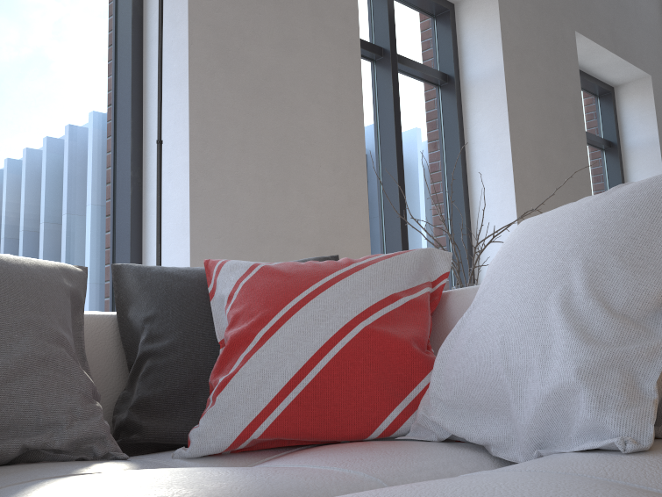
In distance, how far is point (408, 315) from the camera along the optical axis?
57.0 inches

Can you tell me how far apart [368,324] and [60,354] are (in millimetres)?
530

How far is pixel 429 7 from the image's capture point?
504 cm

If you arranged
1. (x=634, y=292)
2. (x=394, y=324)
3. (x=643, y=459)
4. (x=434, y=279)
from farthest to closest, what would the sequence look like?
(x=434, y=279) > (x=394, y=324) > (x=634, y=292) > (x=643, y=459)

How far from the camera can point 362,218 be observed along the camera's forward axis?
3.67 m

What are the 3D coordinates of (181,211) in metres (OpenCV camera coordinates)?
(-0.57, -0.14, 3.04)

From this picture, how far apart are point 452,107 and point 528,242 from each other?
3.93 meters

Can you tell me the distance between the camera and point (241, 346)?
4.62 ft

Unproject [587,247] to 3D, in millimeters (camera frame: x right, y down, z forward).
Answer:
(360, -2, 1070)

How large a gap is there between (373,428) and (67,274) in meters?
0.70

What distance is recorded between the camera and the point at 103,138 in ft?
10.9

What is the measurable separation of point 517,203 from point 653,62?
9.31ft

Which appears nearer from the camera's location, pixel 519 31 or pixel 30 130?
pixel 30 130

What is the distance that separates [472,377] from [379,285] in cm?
35

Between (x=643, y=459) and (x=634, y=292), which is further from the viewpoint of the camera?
(x=634, y=292)

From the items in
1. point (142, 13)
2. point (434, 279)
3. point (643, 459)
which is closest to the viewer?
point (643, 459)

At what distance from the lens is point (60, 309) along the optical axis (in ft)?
4.77

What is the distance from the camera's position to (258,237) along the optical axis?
10.5 feet

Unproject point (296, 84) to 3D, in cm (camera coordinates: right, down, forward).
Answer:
(-15, -74, 351)

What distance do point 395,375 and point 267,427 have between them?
0.23 metres

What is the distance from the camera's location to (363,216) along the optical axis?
3678mm

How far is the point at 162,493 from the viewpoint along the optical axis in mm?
825

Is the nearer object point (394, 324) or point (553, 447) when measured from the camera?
point (553, 447)
